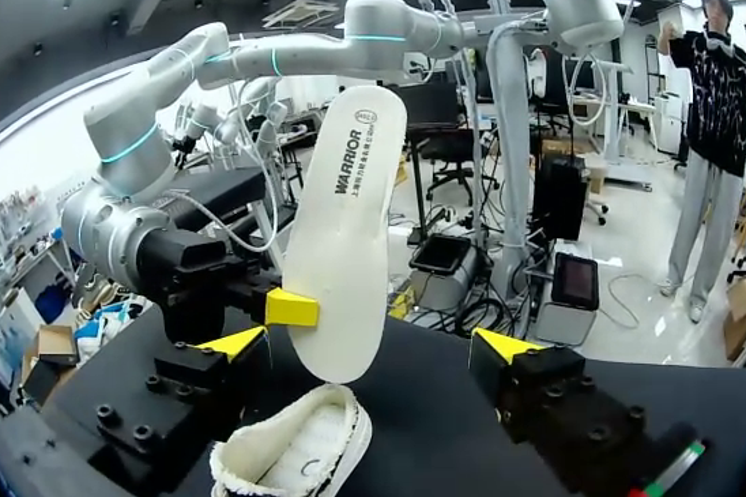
**What's the actual width across the white printed insole at (336,248)? In millimeters, please. Digits only.**
72

**How far off is the white printed insole at (336,248) from whoever took this picture? In millimeters, please. Digits only.**
211

